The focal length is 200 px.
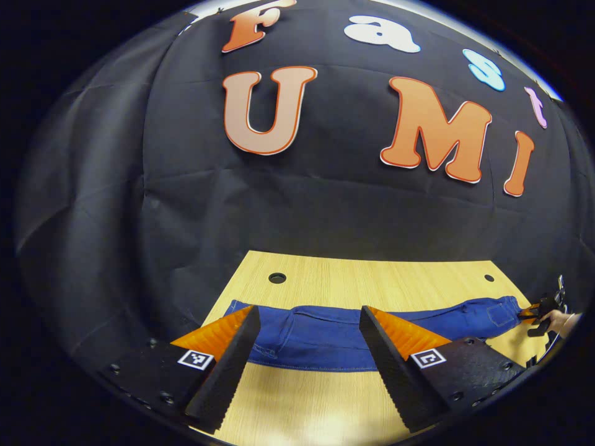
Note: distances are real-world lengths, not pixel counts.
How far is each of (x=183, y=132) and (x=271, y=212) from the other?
17.84 inches

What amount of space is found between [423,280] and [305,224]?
0.500 m

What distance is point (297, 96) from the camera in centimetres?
41.8

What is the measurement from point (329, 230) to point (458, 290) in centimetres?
56.5

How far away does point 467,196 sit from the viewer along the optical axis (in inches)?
19.59

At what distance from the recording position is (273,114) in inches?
18.85

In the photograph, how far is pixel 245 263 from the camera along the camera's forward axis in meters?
0.702

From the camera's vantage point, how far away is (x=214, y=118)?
19.94 inches

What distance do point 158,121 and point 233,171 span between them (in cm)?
38.3

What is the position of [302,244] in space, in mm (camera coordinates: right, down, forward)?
(19, 93, 733)

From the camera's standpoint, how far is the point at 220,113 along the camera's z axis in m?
0.499

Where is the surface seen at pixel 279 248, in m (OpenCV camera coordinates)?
(-0.072, 0.113, 0.761)

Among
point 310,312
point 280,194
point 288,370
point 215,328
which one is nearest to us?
point 215,328

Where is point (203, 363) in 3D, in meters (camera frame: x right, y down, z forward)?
(-0.045, 0.074, 0.062)

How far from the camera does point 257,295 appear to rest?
0.542 meters

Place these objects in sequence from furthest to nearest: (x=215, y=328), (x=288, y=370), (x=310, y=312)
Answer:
(x=310, y=312) → (x=288, y=370) → (x=215, y=328)

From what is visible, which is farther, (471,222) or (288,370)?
(471,222)

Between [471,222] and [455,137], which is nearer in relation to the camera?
[455,137]

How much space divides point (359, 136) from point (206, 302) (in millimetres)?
949

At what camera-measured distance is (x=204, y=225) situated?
0.709 meters

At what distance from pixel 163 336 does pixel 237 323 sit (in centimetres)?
93.8

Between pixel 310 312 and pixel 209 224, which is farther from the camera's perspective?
pixel 209 224

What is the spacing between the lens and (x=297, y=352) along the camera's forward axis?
1.119ft
